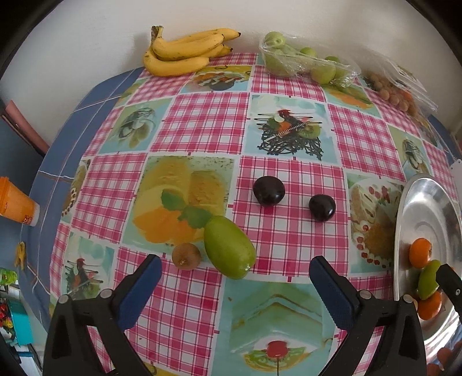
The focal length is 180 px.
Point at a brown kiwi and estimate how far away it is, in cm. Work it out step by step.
Position in the image: (186, 257)
Edges: (171, 256), (201, 256)
Span in pixels = 201 - 171 = 30 px
True span: about 2.5 cm
Distance from the camera = focal length * true span / span in pixels = 180 * 2.5 / 30 = 15.0 cm
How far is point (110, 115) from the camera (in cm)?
26.3
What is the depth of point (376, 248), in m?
0.142
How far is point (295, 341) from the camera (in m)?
0.119
